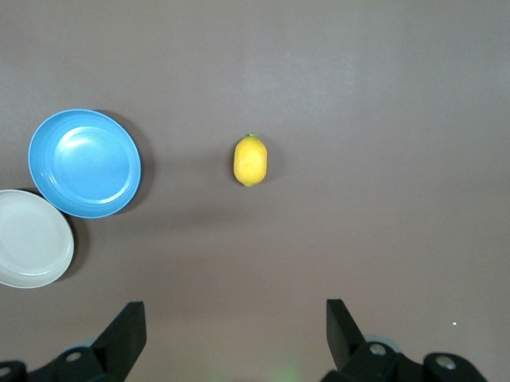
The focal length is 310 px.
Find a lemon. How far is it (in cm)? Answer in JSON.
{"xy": [250, 154], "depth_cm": 52.0}
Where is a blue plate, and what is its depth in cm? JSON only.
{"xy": [84, 158], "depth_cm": 56.4}
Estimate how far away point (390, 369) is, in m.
0.095
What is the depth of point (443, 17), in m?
0.531
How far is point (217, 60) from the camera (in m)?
0.540
